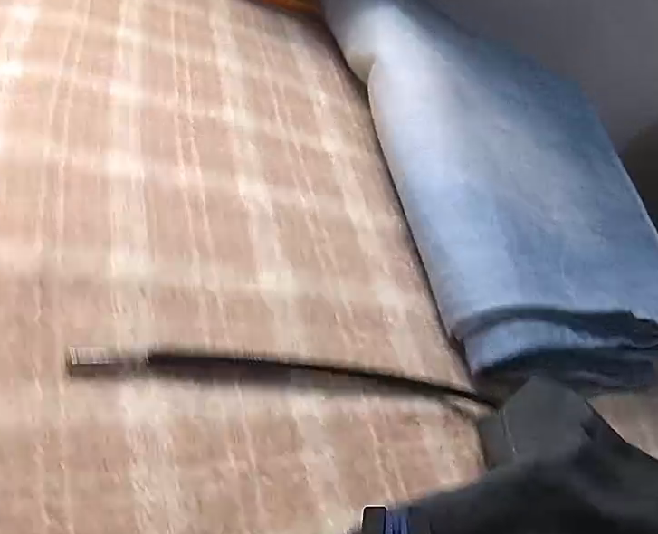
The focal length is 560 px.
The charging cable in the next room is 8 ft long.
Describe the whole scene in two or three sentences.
A folded light blue cloth lies on a pinkish-tan and cream checked fabric surface. A dark gripper comes in from the lower right, with a thin black strip ending in a pale tip reaching out to the left. A bit of something orange shows at the top edge, and the upper right is plain grey.
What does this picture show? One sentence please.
A slightly blurry close view of a folded blue cloth on a checked fabric surface, with a dark gripper at the lower right.
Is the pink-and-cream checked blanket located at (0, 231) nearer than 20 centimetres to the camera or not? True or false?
true
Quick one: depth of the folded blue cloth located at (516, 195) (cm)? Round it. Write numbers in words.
twenty-six centimetres
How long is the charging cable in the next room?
8 ft
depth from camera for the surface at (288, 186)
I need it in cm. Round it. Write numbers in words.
twenty-one centimetres
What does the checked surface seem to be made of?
Woven or soft fabric
